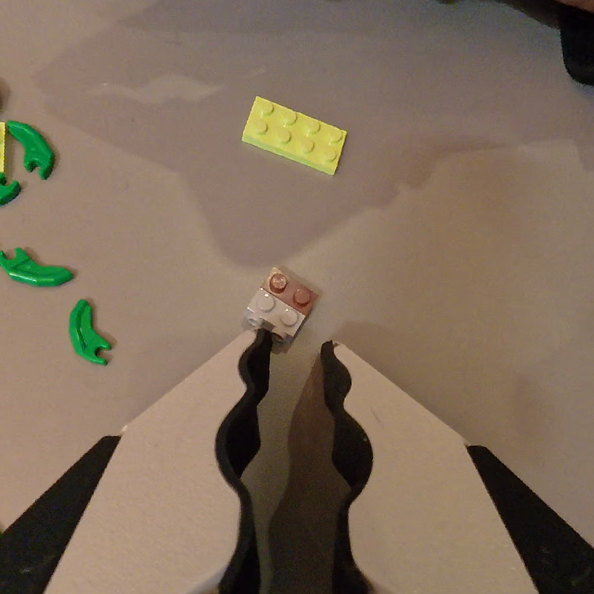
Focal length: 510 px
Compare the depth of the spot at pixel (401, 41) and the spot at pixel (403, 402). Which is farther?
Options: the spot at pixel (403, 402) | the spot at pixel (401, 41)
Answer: the spot at pixel (401, 41)
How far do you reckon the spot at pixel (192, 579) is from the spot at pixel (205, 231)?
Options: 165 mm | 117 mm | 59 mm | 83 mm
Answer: 117 mm
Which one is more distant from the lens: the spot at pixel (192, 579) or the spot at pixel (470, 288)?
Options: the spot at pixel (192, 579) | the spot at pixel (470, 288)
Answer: the spot at pixel (470, 288)
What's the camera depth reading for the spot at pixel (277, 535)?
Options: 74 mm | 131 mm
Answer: 131 mm
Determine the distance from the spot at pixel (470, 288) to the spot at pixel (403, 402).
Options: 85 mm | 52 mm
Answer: 85 mm
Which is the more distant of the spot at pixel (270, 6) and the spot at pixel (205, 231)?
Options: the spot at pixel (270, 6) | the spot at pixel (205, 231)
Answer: the spot at pixel (270, 6)
